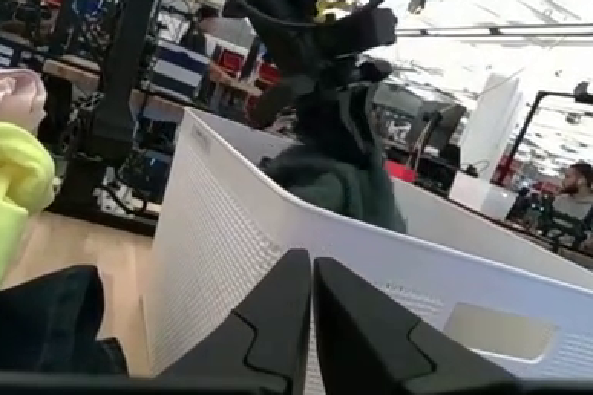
Is the gripper positioned right of where the white bin @ (x=556, y=323) is? (yes/no)
No
Hey, if I nudge the gripper 30 cm forward, are the fingertips going to end up short of the white bin @ (x=556, y=323)? (yes/no)
No
